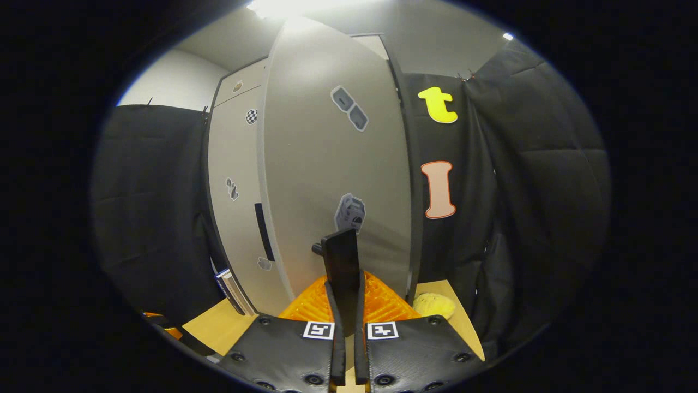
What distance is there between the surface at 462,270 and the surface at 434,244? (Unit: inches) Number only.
11.7
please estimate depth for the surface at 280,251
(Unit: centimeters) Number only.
13.7
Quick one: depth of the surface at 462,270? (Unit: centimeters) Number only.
80.0
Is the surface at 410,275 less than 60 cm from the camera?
yep
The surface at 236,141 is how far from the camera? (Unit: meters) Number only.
0.333
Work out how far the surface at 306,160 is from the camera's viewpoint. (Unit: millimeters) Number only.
148
